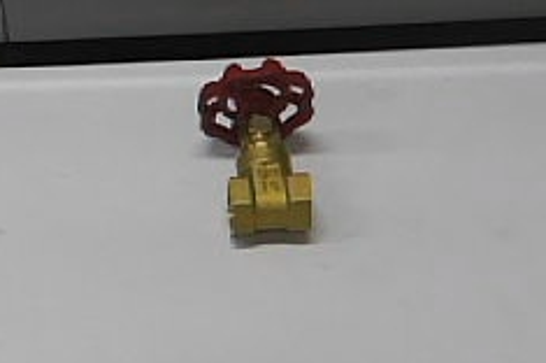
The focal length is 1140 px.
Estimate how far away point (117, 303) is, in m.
0.454
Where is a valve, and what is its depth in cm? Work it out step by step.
Location: (249, 110)
Endpoints: (255, 68), (255, 236)
Size in pixels = 236 - 68 = 168 px
Real size: about 7.1 cm
Distance from the camera = focal length * real size / size in pixels = 1140 * 7.1 / 168 = 48.2 cm
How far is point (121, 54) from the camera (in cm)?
56.9
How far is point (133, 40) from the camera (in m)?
0.562
